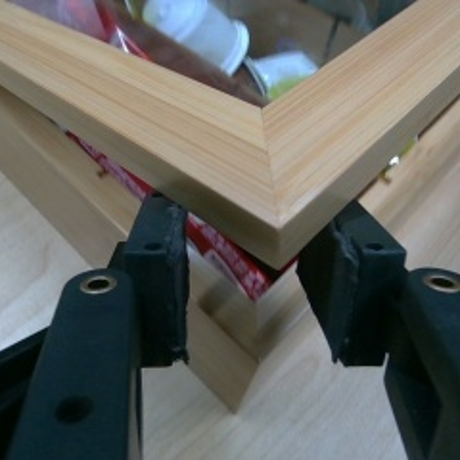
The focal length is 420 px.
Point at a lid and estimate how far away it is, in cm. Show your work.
Position in the image: (173, 22)
Endpoints: (144, 21), (202, 21)
Size in pixels = 202 - 144 = 58 px
Physical size ≈ 2.8 cm
Depth = focal length × physical size / size in pixels = 420 × 2.8 / 58 = 20.3 cm
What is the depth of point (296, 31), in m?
0.217
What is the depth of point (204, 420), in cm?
16.8
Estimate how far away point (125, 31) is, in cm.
18.9
